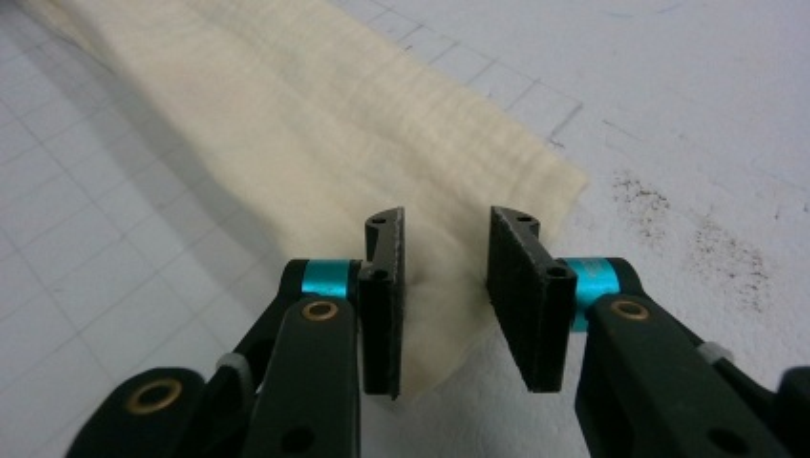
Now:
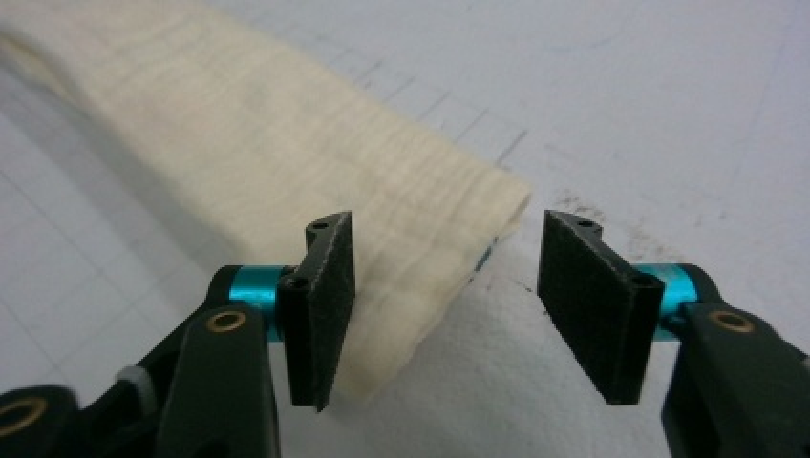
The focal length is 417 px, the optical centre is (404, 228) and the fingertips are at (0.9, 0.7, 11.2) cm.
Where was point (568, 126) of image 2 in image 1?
[629, 101]
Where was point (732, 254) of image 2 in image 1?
out of view
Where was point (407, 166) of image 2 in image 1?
[452, 143]
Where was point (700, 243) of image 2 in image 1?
[779, 237]
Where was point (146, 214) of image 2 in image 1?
[172, 177]
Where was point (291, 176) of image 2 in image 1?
[332, 157]
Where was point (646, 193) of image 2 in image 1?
[717, 179]
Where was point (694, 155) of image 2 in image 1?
[774, 138]
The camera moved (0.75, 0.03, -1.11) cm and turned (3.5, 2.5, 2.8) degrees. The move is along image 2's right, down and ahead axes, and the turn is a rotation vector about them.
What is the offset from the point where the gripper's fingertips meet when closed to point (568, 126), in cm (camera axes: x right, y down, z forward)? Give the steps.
In image 1: (629, 101)
Lens distortion: small
Corrected for the turn = (629, 101) rotated by (-3.5, -2.5, -2.8) degrees = (597, 121)
Disparity in x = 597 - 568 = 29 px
Pixels from centre = 597 - 404 = 193 px
Depth = (focal length * move right - pixels from centre * move ahead) / disparity = (417 * 0.75 - 193 * (-1.11)) / 29 = (312.75 - (-214.23)) / 29 = 526.98 / 29 = 18.2 cm
Right of the camera = (x - centre x) * depth / focal length = (568 - 404) * 18.2 / 417 = 7.2 cm
Down from the camera = (y - centre y) * depth / focal length = (126 - 228) * 18.2 / 417 = -4.5 cm
From the fingertips = (right, down, depth) - fingertips = (7.2, -4.5, 18.2) - (0.9, 0.7, 11.2) = (6.3, -5.2, 7.0) cm
Is that point where the fingertips would close? no
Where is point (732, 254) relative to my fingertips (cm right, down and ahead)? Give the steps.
In image 1: out of view, so can't triangulate
Estimated depth: about 13.7 cm
Right of the camera = (x - centre x) * depth / focal length = (732 - 404) * 13.7 / 417 = 10.8 cm
Down from the camera = (y - centre y) * depth / focal length = (254 - 228) * 13.7 / 417 = 0.9 cm
From the fingertips = (right, down, depth) - fingertips = (10.8, 0.9, 13.7) - (0.9, 0.7, 11.2) = (9.9, 0.2, 2.5) cm
Is that point where the fingertips would close? no
